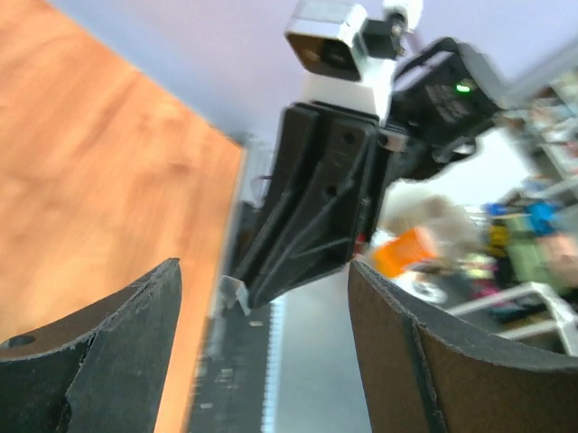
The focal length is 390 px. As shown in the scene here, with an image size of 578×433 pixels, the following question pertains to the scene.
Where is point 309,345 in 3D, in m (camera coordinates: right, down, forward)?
(0.033, 0.221, 0.665)

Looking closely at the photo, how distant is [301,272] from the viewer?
0.247 metres

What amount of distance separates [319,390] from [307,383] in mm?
28

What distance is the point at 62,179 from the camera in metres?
0.485

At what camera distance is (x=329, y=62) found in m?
0.229

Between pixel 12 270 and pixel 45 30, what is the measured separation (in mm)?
402

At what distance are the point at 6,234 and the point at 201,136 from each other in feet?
1.291

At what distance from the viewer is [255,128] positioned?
34.40 inches

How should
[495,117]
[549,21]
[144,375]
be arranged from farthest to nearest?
1. [549,21]
2. [495,117]
3. [144,375]

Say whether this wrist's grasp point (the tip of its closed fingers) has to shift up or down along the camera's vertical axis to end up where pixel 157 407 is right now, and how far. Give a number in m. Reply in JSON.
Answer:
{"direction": "down", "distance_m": 0.039}

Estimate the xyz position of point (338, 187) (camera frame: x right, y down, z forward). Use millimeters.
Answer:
(28, -17, 227)

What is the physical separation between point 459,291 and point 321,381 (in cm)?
286.8

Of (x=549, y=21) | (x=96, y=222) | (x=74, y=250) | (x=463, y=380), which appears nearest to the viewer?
(x=463, y=380)

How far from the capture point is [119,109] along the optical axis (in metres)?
0.613

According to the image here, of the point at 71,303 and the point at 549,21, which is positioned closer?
the point at 71,303

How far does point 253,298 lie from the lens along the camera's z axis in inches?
8.57

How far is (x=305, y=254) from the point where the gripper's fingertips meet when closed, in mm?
95

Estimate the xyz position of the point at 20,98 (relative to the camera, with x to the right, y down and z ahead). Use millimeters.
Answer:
(-357, -157, 495)

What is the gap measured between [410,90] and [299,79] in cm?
53.7

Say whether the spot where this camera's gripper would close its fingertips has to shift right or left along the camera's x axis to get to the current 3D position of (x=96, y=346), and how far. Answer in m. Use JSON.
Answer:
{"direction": "left", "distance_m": 0.026}

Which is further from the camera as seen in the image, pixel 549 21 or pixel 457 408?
pixel 549 21

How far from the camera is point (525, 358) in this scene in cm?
6.2

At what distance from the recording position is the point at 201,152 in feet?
2.330

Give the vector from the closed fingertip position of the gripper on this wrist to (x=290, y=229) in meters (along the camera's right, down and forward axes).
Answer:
(0.010, -0.011, 0.078)

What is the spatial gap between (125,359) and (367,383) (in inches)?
2.80

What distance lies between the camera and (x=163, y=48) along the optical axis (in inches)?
29.00

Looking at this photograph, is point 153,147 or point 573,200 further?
point 573,200
